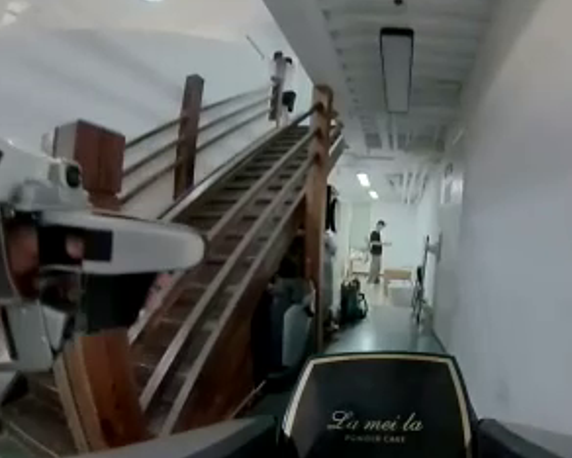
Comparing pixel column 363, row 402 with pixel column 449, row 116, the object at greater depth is pixel column 449, row 116.
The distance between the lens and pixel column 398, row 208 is 3.9 meters.
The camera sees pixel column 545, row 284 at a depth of 0.7 meters.
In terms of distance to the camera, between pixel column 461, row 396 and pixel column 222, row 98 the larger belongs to pixel column 222, row 98.
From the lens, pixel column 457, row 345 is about 1.9 meters away.
